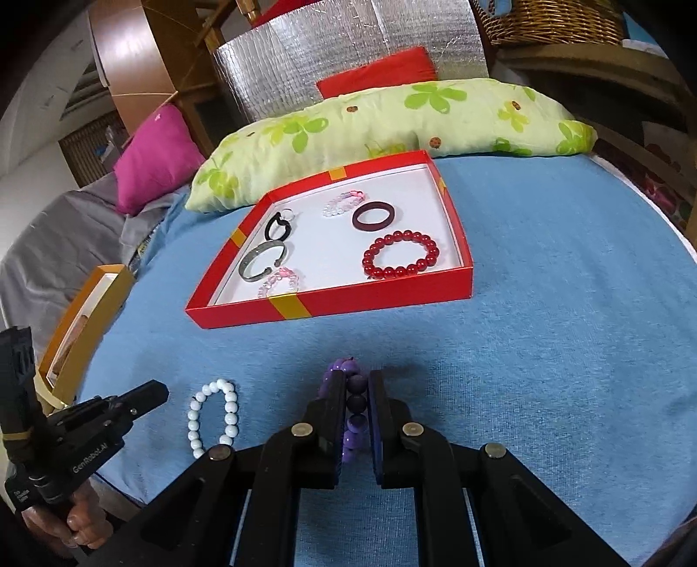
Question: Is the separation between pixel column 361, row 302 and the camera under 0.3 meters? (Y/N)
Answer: Y

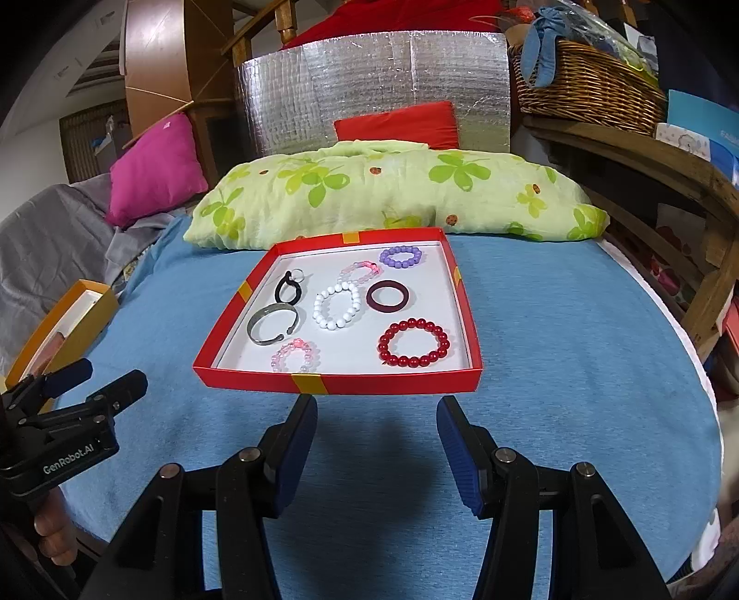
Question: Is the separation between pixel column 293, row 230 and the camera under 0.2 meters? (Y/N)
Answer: N

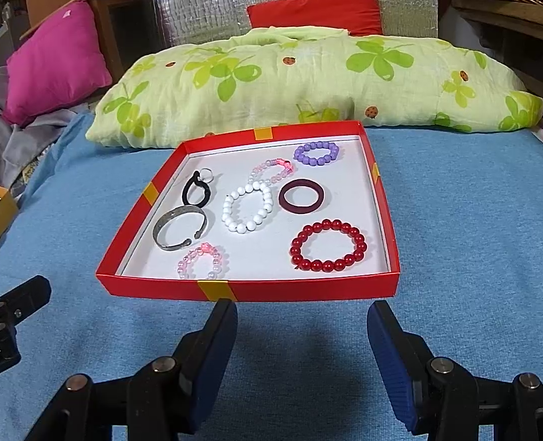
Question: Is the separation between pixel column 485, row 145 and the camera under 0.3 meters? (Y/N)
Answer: N

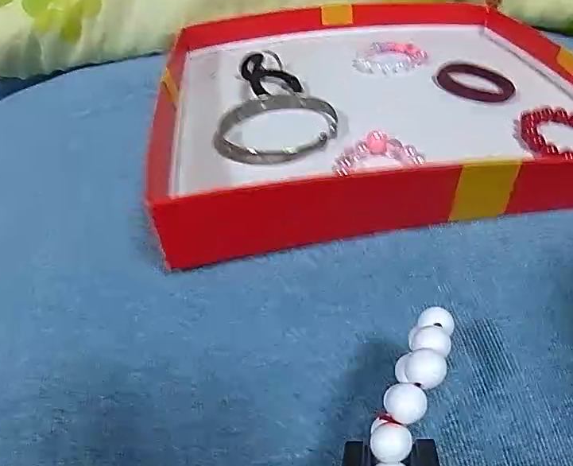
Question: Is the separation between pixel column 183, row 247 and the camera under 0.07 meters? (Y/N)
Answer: N

